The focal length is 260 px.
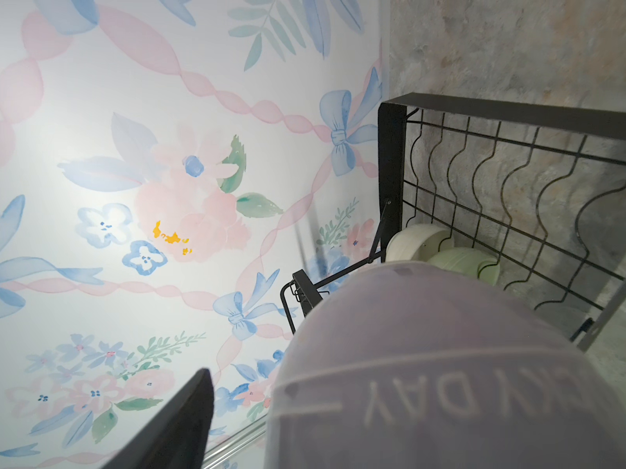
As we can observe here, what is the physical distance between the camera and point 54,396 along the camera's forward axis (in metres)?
0.476

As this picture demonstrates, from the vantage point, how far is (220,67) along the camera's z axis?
359 mm

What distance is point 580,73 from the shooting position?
0.231 m

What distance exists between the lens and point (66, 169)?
1.118 feet

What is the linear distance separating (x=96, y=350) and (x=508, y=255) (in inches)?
26.77

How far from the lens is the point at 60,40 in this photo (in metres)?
0.288

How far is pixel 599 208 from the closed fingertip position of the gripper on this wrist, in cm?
32.0

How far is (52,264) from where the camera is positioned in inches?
15.03

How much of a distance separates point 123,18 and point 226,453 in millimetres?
902

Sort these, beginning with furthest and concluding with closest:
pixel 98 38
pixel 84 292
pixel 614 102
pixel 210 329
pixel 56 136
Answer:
pixel 210 329 → pixel 84 292 → pixel 56 136 → pixel 98 38 → pixel 614 102

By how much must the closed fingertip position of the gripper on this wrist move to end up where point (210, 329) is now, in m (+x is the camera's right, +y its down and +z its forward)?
(-0.217, 0.136, 0.461)

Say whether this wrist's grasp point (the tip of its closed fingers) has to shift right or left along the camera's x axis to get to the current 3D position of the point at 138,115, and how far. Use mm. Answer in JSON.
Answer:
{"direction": "left", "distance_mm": 230}

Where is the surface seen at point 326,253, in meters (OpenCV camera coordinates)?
(0.029, 0.039, 0.592)

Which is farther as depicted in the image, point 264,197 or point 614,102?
point 264,197

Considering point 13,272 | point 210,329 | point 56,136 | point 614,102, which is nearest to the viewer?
point 614,102

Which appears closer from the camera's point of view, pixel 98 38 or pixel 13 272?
pixel 98 38

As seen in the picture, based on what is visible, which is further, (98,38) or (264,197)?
(264,197)

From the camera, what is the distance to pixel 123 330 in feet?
1.560

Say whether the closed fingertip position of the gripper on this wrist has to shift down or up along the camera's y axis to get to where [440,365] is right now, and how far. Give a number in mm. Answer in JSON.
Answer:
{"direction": "up", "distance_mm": 25}

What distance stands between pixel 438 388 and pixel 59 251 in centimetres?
50.8

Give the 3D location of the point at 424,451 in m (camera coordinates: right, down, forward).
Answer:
(0.026, 0.047, 0.061)

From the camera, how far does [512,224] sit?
1.081 feet

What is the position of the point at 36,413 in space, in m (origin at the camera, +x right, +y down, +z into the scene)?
(-0.500, 0.303, 0.476)

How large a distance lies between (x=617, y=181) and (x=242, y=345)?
2.116 feet

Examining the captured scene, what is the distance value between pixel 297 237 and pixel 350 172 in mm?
163

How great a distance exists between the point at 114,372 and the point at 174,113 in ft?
1.542

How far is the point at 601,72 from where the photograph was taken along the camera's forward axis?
21.9 centimetres
